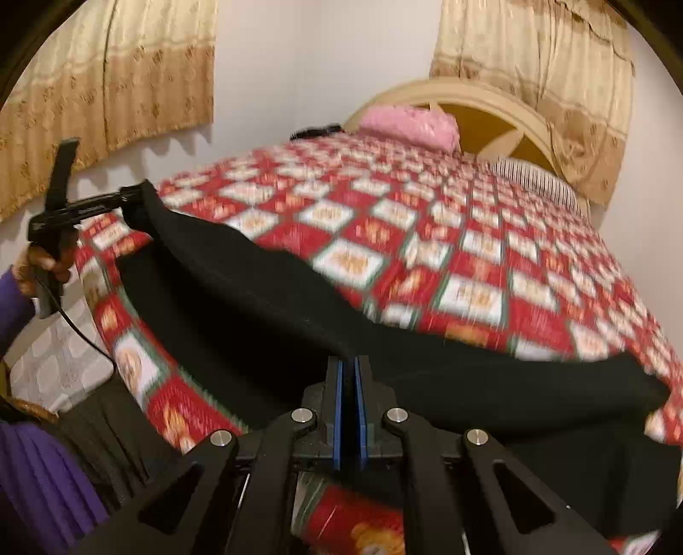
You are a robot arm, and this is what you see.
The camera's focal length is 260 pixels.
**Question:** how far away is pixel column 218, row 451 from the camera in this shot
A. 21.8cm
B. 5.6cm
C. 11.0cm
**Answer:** B

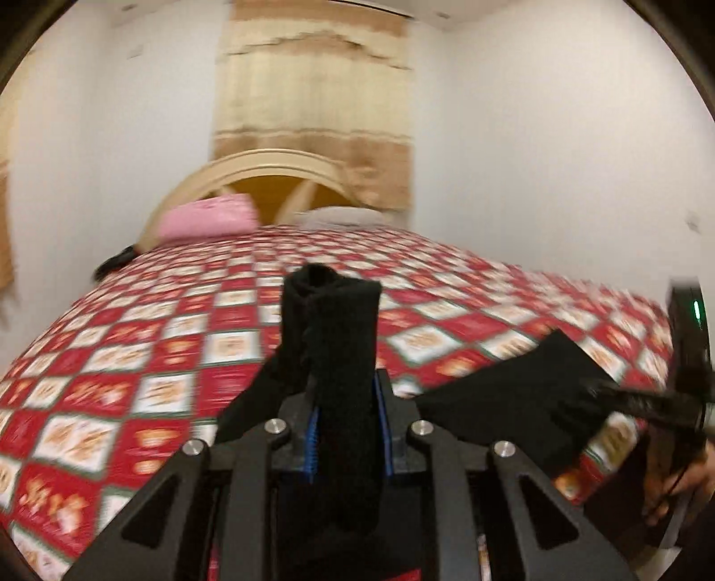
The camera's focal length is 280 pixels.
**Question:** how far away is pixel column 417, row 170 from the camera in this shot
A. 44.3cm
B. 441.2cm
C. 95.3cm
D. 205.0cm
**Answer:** D

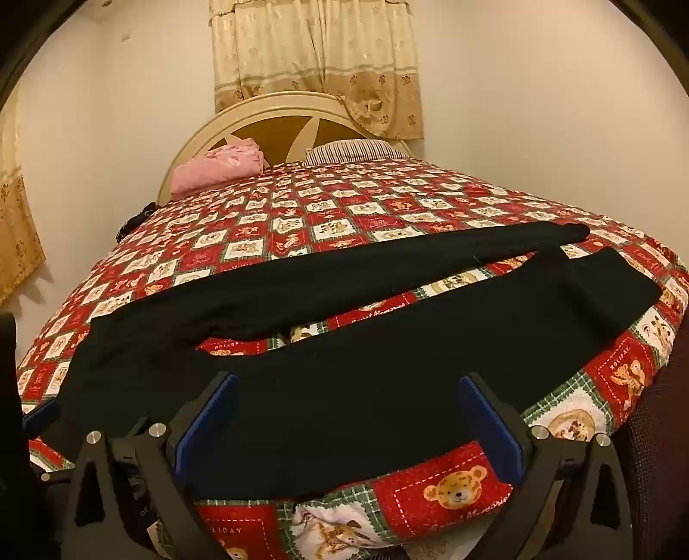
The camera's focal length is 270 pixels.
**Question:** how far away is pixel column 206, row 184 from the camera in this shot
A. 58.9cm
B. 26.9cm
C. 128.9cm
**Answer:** C

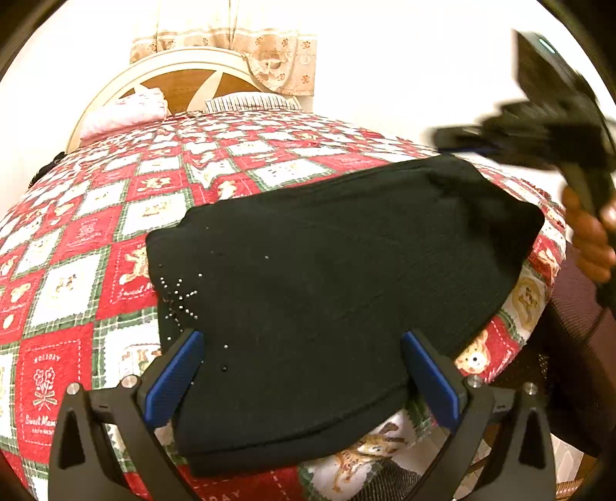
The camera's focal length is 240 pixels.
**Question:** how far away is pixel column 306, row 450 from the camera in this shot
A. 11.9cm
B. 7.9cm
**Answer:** B

